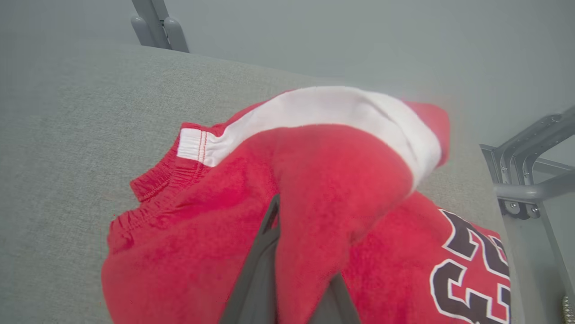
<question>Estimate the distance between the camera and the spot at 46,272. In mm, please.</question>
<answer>158 mm</answer>
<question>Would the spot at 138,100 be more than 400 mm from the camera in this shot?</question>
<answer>No</answer>
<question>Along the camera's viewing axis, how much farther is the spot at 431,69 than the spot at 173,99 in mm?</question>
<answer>197 mm</answer>
